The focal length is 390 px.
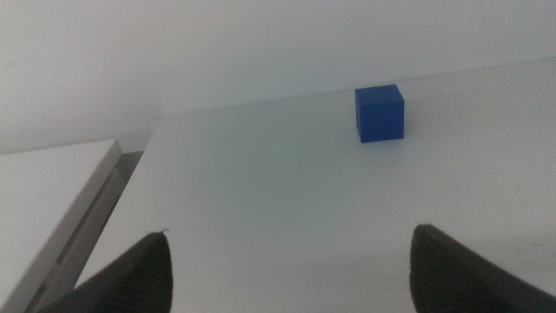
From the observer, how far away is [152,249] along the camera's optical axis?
0.104 metres

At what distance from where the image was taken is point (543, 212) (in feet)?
1.112

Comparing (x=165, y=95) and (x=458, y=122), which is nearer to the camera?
(x=458, y=122)

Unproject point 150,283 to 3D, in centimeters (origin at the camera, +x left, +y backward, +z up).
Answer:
(3.3, -10.2, -3.3)

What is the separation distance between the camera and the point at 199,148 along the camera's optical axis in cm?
53.5

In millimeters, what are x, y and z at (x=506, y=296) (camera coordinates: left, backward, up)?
(-45, -77, -27)

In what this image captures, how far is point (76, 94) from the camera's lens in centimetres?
61.9

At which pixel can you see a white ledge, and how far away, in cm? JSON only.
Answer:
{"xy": [52, 196], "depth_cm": 48.3}

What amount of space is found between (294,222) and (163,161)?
22.7 centimetres

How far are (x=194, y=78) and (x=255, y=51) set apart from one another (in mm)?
105

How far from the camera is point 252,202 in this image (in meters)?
0.416

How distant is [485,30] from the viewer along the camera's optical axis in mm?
575

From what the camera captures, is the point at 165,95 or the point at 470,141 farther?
the point at 165,95

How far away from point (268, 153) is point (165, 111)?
0.753ft

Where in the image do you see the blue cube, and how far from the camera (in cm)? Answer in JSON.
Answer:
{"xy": [380, 113], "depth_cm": 44.6}

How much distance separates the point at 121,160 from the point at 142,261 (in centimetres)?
52.4

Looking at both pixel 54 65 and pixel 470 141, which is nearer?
pixel 470 141

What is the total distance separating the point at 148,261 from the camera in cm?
10.1

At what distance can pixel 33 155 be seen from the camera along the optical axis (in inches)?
23.20
